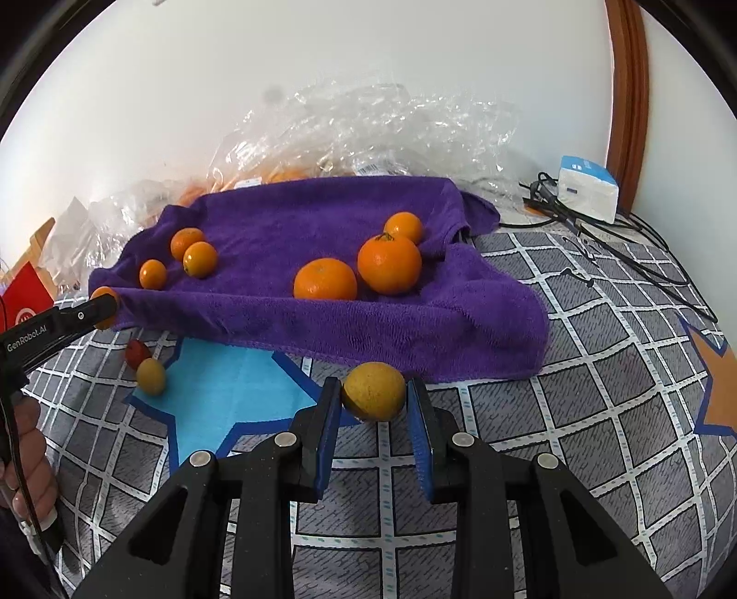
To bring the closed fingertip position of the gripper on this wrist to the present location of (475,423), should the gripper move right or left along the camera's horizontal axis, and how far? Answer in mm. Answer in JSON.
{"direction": "right", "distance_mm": 49}

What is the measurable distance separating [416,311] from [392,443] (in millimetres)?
65

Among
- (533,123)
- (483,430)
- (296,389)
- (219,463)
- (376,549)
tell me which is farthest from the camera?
(533,123)

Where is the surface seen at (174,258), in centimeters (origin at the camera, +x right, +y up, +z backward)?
(-22.7, 6.3, -26.1)

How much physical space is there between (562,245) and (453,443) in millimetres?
242

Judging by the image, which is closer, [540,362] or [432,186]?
[540,362]

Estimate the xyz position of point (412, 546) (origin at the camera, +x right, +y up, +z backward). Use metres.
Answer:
(0.016, -0.096, -0.087)

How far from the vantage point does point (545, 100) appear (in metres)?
0.309

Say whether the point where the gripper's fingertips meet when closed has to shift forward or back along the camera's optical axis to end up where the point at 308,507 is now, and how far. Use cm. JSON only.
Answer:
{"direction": "back", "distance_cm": 2.6}

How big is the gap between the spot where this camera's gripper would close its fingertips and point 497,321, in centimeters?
6.8

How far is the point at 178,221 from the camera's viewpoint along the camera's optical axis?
0.924ft

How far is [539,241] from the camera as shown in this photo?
229mm

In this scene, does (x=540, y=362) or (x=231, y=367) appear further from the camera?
(x=231, y=367)

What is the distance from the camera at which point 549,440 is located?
112 millimetres

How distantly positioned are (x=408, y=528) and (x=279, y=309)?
12.7 centimetres

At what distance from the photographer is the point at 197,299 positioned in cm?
15.9

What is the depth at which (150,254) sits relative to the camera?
0.794ft

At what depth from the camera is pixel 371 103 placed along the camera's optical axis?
336mm

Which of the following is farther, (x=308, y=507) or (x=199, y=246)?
(x=199, y=246)

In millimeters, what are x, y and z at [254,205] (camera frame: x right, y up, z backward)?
(-150, 136, -318)

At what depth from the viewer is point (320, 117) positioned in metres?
0.341

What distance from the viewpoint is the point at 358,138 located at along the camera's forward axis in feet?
1.104

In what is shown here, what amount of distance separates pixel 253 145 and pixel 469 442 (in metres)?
0.455

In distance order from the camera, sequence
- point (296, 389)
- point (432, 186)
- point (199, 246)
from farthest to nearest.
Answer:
point (432, 186) > point (199, 246) > point (296, 389)

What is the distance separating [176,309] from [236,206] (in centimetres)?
20.9

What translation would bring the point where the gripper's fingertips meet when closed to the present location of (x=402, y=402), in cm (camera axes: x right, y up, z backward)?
(1.1, 0.0, 1.6)

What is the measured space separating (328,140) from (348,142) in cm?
3.5
